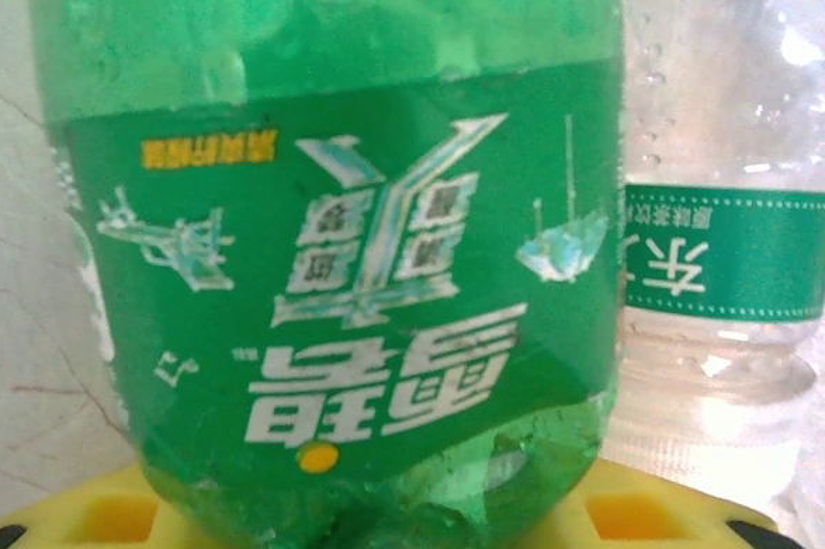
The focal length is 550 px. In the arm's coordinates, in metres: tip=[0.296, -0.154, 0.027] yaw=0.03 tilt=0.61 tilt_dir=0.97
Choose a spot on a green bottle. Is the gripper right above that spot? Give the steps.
Green bottle: at (347, 229)
Going straight down, the gripper lands at: (371, 467)
Offset right in the image: about -0.021 m
Offset up in the image: about 0.036 m
Image right, in the arm's axes = (cos(yaw), sin(yaw)) = (cos(0.03), sin(0.03)) = (1.000, 0.030)
Image up, in the arm's axes = (-sin(yaw), cos(yaw)) = (-0.030, 1.000)
Move = offset right * image right + offset up * image up = -0.021 * (1.000, 0.030) + 0.036 * (-0.030, 1.000) = (-0.022, 0.035) m
Target = tip + move = (0.296, -0.154) + (-0.022, 0.035) = (0.274, -0.119) m
Distance to move = sqrt((-0.022)^2 + 0.035^2) = 0.041 m
Lined up (within 0.02 m)? 0.041 >= 0.02, so no
